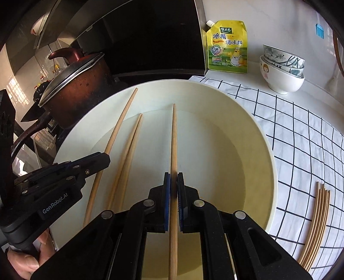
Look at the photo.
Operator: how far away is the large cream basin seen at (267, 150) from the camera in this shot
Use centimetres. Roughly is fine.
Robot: 10 centimetres
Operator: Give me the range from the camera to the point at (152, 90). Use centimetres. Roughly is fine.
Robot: 21 centimetres
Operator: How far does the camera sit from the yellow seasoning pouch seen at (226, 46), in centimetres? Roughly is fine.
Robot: 28 centimetres
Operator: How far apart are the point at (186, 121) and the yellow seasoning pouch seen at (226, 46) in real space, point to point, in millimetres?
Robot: 302 millimetres
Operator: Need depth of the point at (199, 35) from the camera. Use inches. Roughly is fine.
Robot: 10 inches
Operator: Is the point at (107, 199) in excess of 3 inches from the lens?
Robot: yes
